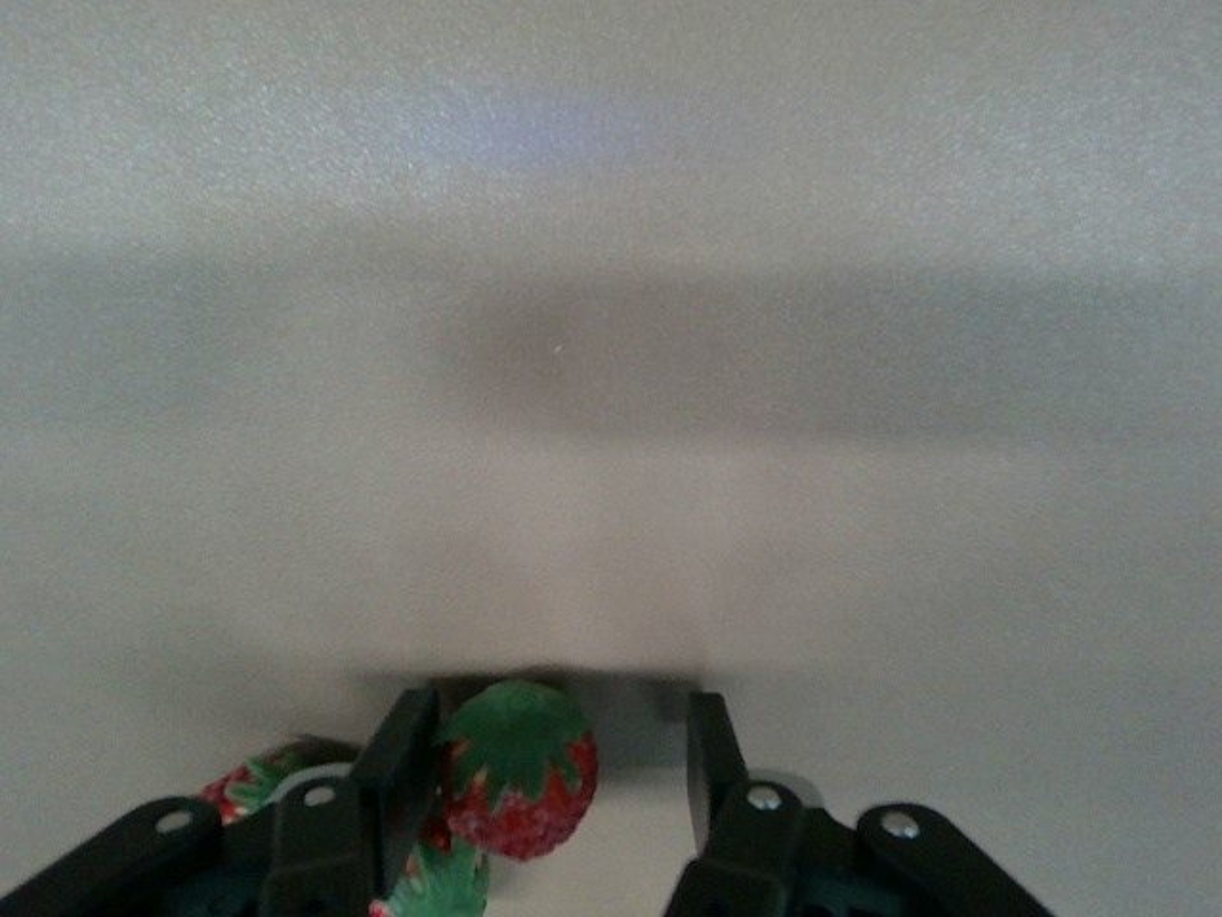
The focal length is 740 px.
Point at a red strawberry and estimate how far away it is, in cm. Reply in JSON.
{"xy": [520, 763], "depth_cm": 13.6}
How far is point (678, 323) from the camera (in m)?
0.134
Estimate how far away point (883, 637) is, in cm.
15.1
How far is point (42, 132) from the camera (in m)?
0.124
